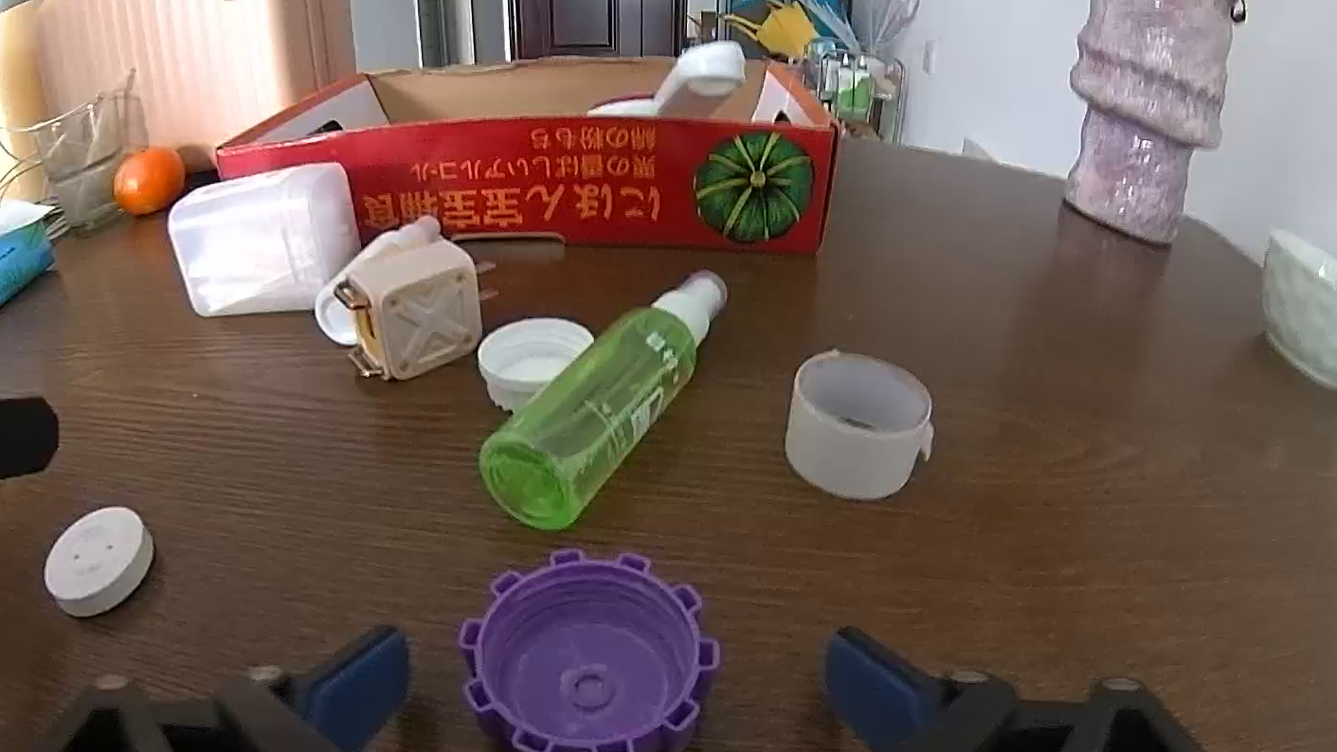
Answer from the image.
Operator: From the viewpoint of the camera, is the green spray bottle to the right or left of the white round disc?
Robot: right
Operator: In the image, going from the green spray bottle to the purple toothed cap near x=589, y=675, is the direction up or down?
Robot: down
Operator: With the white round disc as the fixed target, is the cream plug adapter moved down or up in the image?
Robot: down
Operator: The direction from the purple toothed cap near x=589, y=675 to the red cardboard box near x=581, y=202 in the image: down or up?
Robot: up
